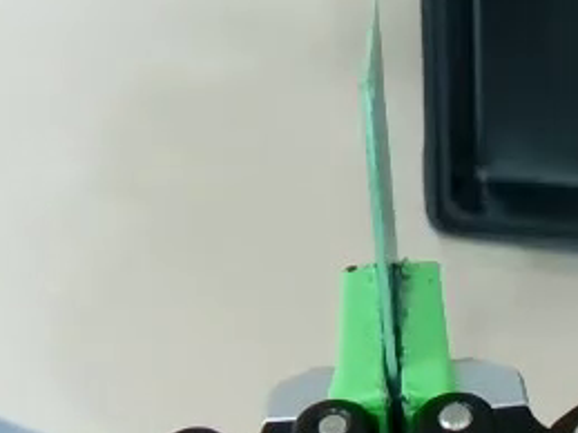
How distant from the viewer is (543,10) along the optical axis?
0.264 m

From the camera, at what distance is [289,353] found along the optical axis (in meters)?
0.390

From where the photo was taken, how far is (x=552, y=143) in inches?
11.24

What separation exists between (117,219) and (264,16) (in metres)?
0.139

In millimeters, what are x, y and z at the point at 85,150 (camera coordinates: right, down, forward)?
(-100, -30, 388)

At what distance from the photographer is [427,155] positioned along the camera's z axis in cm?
28.0

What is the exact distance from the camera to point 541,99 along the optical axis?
280mm

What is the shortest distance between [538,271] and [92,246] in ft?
0.743

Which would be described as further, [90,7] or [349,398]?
[90,7]

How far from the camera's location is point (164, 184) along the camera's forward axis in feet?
1.232

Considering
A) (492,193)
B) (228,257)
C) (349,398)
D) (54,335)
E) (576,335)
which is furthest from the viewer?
(54,335)

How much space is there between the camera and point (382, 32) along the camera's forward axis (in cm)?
29.6

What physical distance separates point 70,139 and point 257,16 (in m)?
0.128

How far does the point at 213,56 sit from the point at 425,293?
0.220 m

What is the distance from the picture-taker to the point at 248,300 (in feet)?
1.263

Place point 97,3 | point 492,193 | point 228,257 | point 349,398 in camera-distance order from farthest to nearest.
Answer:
point 228,257 → point 97,3 → point 492,193 → point 349,398

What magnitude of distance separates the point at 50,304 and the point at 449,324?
234mm

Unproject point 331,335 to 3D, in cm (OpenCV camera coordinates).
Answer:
(1.9, 5.6, 37.4)

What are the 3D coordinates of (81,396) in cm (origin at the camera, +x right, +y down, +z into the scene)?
(-12.9, 11.1, 48.1)

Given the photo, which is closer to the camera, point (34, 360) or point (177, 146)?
point (177, 146)

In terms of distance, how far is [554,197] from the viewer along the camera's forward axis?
0.937 ft

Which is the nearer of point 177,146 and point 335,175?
point 335,175

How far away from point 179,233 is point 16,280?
134 millimetres
